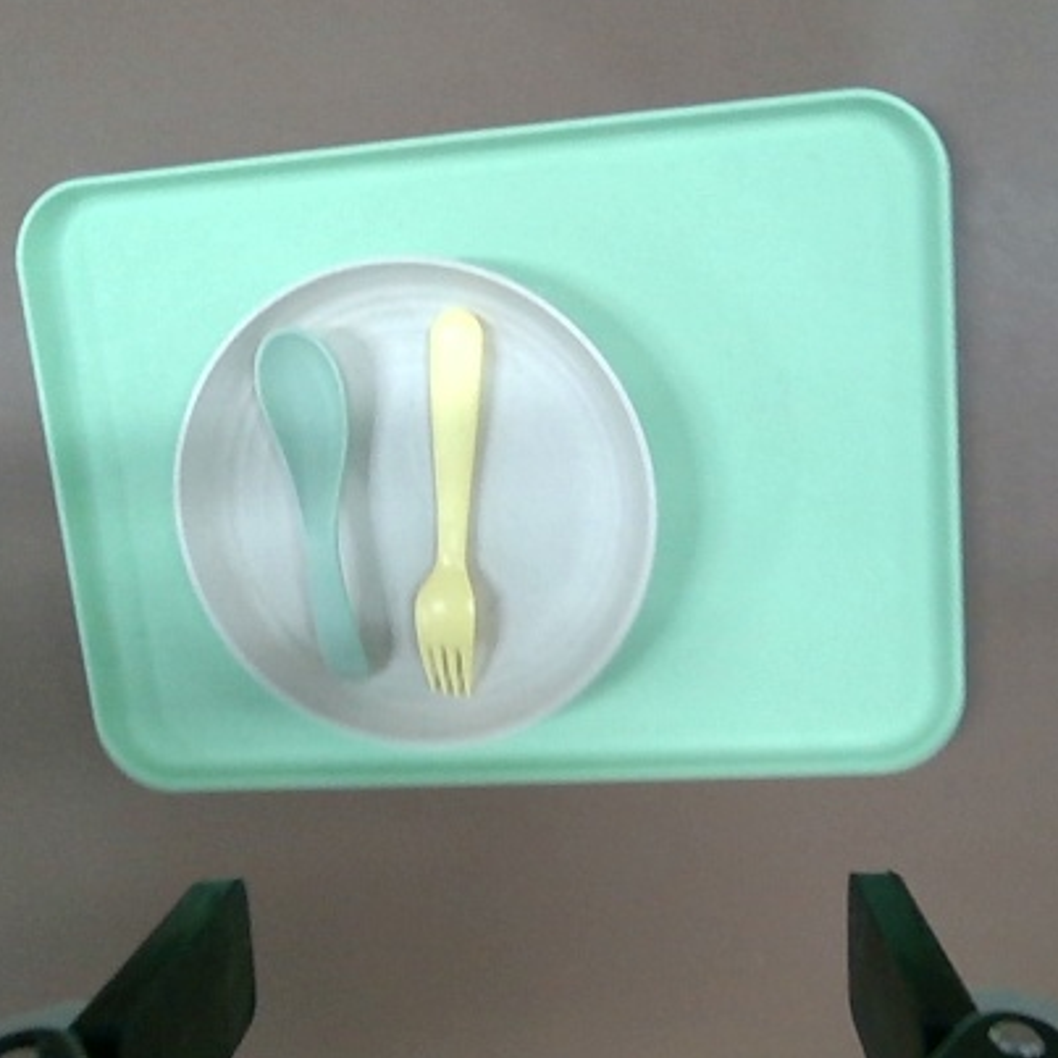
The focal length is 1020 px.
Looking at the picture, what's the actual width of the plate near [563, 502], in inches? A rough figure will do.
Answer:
8 in
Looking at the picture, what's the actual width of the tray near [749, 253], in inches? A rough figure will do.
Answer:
11 in
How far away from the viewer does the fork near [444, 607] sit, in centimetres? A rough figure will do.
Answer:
42 cm
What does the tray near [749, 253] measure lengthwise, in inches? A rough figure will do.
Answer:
15 in
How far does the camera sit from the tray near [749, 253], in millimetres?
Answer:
395 mm
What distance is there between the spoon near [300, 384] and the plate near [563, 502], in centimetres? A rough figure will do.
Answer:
11 cm
